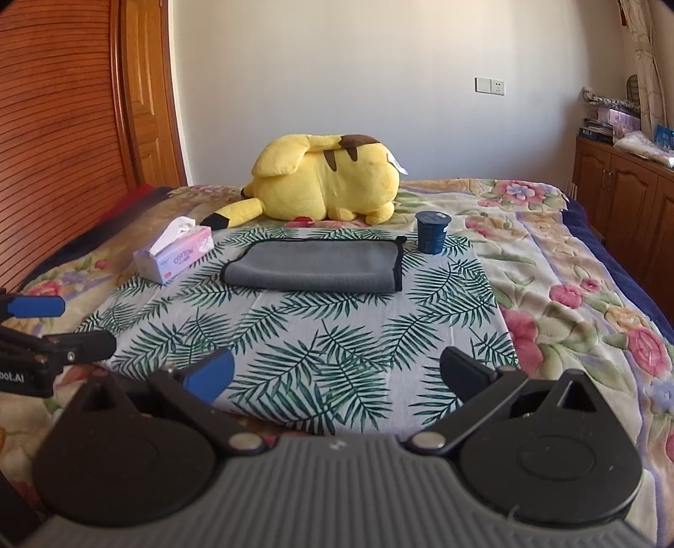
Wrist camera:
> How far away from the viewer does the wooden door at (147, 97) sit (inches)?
I'd estimate 54.1 inches.
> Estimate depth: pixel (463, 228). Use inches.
Depth: 28.1 inches.
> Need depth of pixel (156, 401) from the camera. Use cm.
Depth: 7.5 centimeters.
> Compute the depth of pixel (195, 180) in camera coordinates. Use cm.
Its depth is about 193.8 centimeters.
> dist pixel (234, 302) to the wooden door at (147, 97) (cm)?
They're about 173.0 centimeters apart.
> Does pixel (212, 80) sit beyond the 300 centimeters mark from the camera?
Nope.
